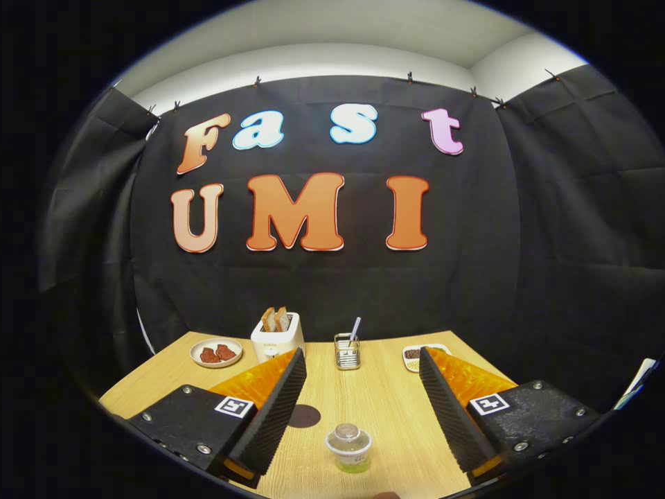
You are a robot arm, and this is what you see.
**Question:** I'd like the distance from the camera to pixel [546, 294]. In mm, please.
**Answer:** 604 millimetres.

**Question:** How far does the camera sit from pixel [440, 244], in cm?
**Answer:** 75.9 centimetres.

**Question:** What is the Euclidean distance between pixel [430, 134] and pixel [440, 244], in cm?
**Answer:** 53.6 centimetres.

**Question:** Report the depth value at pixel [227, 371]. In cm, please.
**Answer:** 55.2 centimetres.

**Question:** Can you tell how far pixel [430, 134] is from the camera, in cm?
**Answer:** 77.0 centimetres.

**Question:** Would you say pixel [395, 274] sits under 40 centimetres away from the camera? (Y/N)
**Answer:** N.

